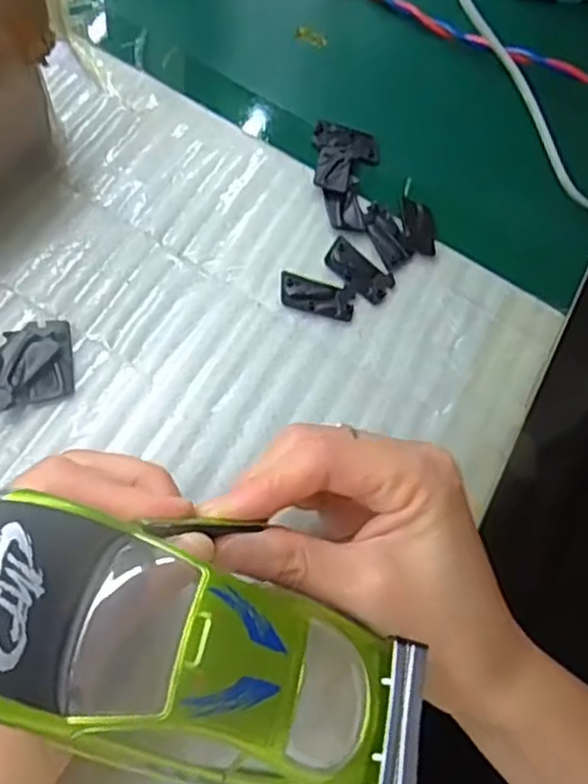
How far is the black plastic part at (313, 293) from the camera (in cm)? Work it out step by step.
Edge pixels: (280, 288), (353, 307)
True span ≈ 3.3 cm
Span in the image = √((353 - 280)² + (307 - 288)²) = 75 px
Focal length ≈ 710 px
Distance = focal length × true span / span in the image = 710 × 3.3 / 75 = 31.2 cm
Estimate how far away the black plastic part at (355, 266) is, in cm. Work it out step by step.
Edge pixels: (329, 249), (386, 295)
True span ≈ 3.4 cm
Span in the image = √((386 - 329)² + (295 - 249)²) = 73 px
Distance = focal length × true span / span in the image = 710 × 3.4 / 73 = 33.1 cm
